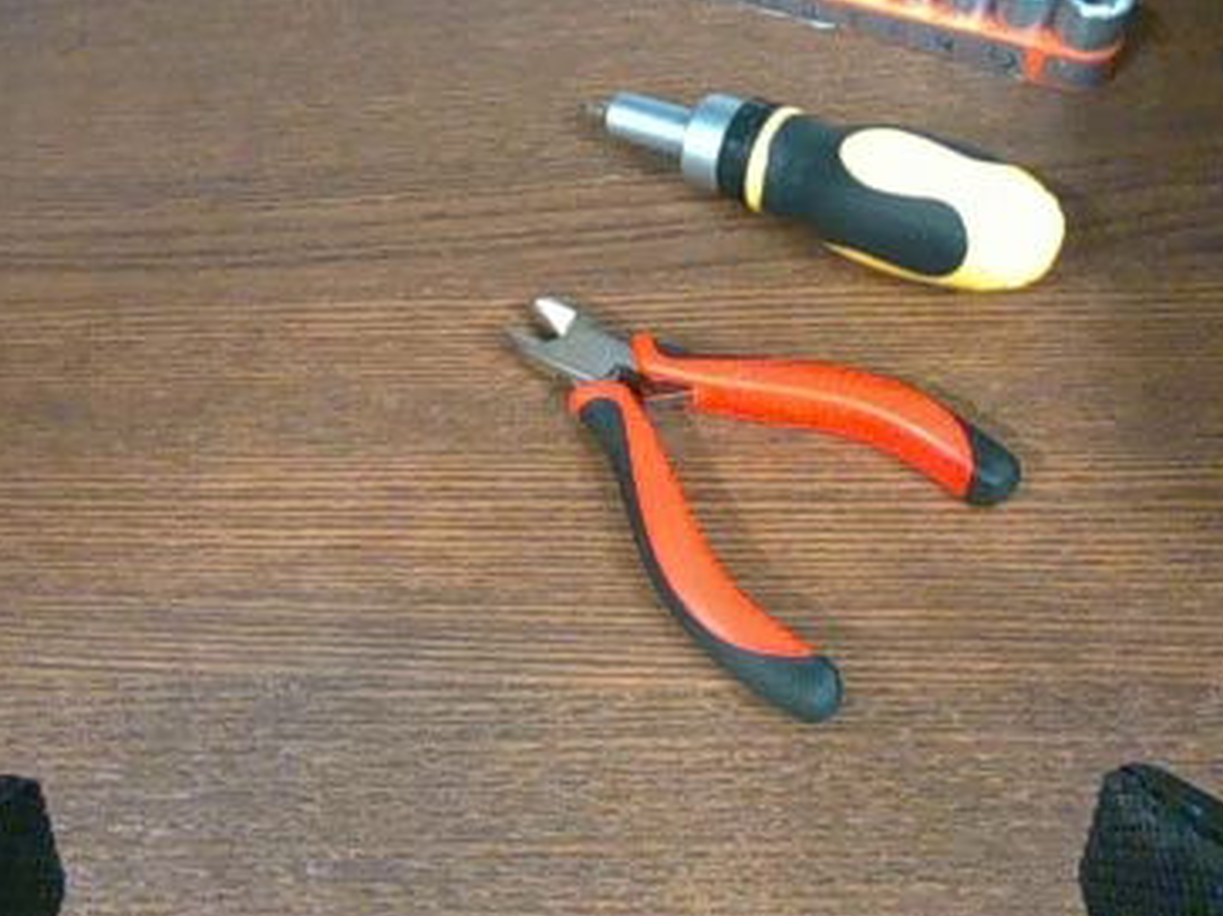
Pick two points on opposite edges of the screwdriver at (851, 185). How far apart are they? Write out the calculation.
Physical size ≈ 11.2 cm
Endpoints: (607, 104), (1057, 254)
Size in pixels = √((1057 − 607)² + (254 − 104)²) = 474 px
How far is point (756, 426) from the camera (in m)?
0.234
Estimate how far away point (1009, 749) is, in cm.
19.3
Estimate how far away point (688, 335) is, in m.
0.248
